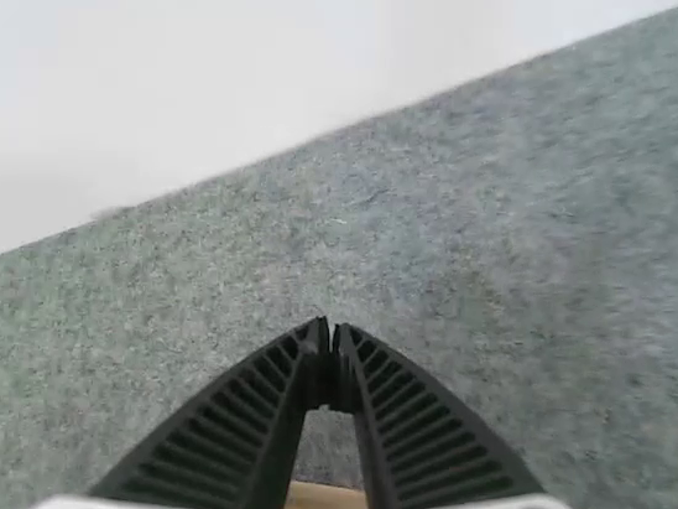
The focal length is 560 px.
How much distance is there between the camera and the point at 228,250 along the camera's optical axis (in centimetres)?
22.5

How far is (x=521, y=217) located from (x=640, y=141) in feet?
0.163

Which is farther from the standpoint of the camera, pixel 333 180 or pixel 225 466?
pixel 333 180

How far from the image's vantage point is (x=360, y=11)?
206mm

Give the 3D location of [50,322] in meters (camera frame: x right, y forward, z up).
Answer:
(-0.118, 0.233, -0.028)

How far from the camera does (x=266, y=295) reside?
0.211 metres

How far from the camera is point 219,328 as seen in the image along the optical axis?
0.210 meters

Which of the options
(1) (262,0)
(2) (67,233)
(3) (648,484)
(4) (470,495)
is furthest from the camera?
(2) (67,233)

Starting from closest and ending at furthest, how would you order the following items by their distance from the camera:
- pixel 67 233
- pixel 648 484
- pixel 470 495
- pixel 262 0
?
1. pixel 470 495
2. pixel 648 484
3. pixel 262 0
4. pixel 67 233

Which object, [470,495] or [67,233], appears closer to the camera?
[470,495]

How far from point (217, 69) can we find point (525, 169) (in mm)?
121

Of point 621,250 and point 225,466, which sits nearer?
point 225,466

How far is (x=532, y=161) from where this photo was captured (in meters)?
0.205

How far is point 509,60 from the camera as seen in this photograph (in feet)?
0.734

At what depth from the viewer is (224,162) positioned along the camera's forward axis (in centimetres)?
24.3

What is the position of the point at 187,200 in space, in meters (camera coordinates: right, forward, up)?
(-0.065, 0.241, 0.023)

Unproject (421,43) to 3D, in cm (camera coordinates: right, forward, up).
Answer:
(3.2, 21.7, 8.2)

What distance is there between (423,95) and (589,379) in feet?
0.415

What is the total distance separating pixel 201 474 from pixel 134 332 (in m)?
0.146

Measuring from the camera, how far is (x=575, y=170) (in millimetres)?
198

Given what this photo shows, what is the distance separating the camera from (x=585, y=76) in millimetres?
214

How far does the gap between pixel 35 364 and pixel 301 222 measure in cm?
11.9

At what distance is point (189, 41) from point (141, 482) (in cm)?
16.3
